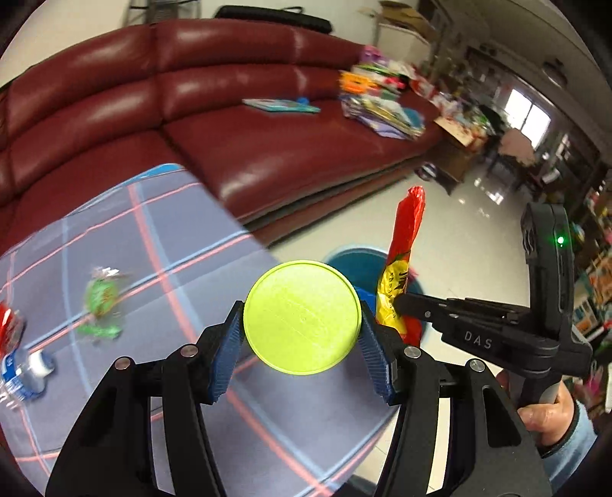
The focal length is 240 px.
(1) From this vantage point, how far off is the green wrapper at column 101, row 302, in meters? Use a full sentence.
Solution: The green wrapper at column 101, row 302 sits 0.202 m from the camera.
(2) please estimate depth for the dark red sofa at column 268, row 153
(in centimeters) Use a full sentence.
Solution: The distance from the camera to the dark red sofa at column 268, row 153 is 62.9 cm.
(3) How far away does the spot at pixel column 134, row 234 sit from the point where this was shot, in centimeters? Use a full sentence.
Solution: From the lens, the spot at pixel column 134, row 234 is about 29.9 cm away.
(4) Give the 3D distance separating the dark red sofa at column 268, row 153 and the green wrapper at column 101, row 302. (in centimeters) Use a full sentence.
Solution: Going straight from the dark red sofa at column 268, row 153 to the green wrapper at column 101, row 302 covers 56.3 cm.
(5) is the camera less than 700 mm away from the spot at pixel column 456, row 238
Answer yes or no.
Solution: No.
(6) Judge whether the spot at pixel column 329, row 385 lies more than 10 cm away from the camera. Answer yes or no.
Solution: Yes.
